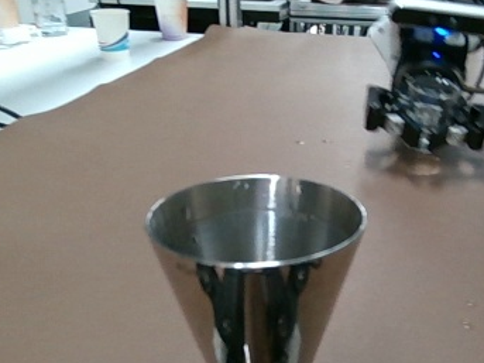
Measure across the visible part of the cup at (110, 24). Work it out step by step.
True size ≈ 7.7 cm
Edge pixels: (110, 9), (110, 52)
Apparent size = 52 - 9 = 43 px
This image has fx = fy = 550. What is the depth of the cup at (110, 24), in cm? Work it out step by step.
Depth = focal length * true size / apparent size = 550 * 7.7 / 43 = 98.5 cm
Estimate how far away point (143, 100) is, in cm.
75.2
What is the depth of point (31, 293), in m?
0.357
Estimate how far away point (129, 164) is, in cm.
55.2
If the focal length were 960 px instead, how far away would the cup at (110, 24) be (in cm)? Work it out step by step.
Depth = focal length * true size / apparent size = 960 * 7.7 / 43 = 171.9 cm
